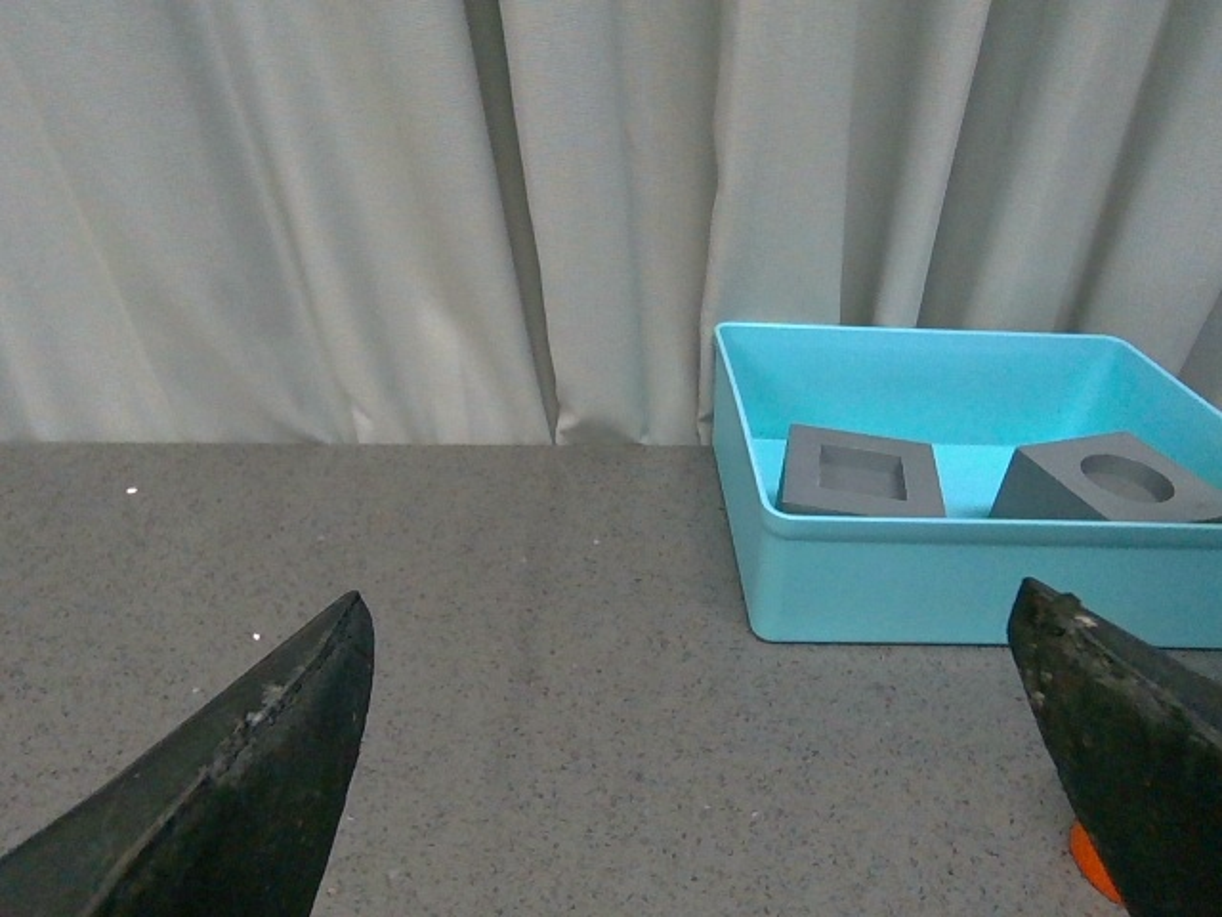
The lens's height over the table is 0.337 m.
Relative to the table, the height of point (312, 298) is 0.124 m.
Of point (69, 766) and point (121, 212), point (69, 766) is lower.
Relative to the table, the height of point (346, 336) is 0.096 m.
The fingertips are 0.265 m off the table.
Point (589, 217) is 0.192 m above the table.
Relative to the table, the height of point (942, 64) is 0.286 m.
